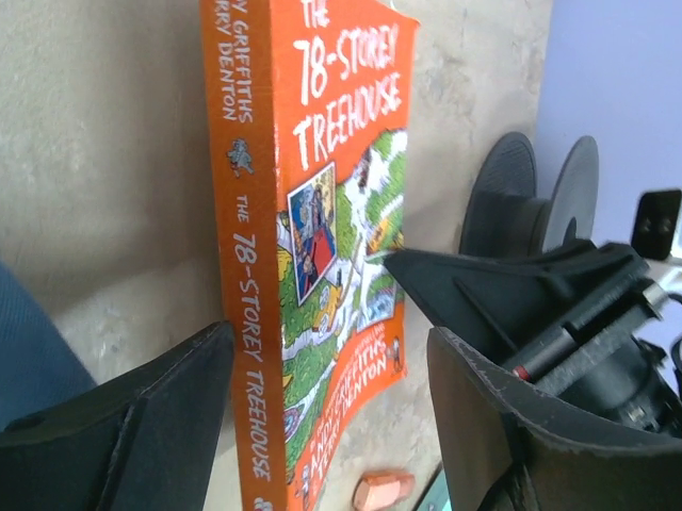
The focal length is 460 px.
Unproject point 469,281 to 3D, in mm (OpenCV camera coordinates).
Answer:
(68, 14, 243)

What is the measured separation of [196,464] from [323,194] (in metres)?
0.093

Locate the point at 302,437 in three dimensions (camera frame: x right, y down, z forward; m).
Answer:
(-0.014, 0.068, 0.171)

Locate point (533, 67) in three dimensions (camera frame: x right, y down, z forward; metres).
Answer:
(0.186, -0.181, 0.436)

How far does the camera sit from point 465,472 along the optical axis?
3.91 inches

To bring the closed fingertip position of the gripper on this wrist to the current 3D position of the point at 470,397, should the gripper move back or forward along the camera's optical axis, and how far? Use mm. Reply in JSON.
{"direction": "back", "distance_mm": 53}

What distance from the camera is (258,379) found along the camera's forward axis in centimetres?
15.3

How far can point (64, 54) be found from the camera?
0.132 metres

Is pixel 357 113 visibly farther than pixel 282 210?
Yes

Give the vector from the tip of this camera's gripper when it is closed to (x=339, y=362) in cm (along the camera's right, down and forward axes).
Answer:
(0.2, 2.3, 5.6)

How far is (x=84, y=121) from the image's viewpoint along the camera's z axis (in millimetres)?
140

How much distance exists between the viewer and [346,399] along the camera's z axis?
0.731 ft

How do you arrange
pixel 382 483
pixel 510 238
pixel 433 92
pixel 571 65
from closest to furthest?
1. pixel 433 92
2. pixel 382 483
3. pixel 510 238
4. pixel 571 65

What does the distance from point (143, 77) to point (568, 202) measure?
1.115ft

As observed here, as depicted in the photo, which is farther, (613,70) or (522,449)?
(613,70)

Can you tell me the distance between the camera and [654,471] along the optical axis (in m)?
0.042

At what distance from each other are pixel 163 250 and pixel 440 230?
227 millimetres

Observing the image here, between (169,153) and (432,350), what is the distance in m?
0.112

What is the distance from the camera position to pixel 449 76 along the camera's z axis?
0.308m

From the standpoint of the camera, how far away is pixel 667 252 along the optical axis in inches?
9.38

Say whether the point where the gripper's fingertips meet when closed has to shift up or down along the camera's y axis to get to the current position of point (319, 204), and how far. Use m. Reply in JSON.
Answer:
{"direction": "up", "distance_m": 0.043}

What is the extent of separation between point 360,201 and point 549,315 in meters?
0.122

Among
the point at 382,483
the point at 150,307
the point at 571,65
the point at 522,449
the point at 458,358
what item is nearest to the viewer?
the point at 522,449

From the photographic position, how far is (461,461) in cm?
10.2

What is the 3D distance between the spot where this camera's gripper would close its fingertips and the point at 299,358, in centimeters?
2.1

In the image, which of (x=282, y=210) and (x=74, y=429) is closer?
(x=74, y=429)

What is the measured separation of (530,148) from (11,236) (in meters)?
0.452
